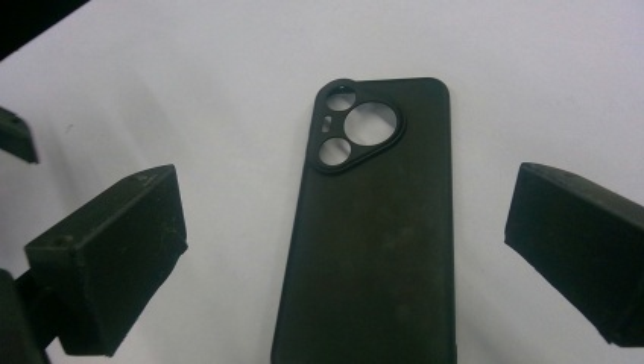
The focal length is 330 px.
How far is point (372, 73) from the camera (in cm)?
21.2
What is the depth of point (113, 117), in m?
0.254
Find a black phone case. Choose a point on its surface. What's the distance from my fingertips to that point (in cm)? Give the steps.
Where the fingertips would meet: pixel (347, 201), depth: about 11.2 cm
Black phone case: pixel (368, 302), depth: about 14.4 cm
Forward = object depth - fingertip depth = 14.4 - 11.2 = 3.2 cm
Right of the fingertips: about 1.2 cm
Down from the fingertips: about 4.6 cm
Total distance = sqrt(forward^2 + right^2 + down^2) = sqrt(3.2^2 + 1.2^2 + 4.6^2) = 5.7 cm
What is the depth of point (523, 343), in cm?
13.2
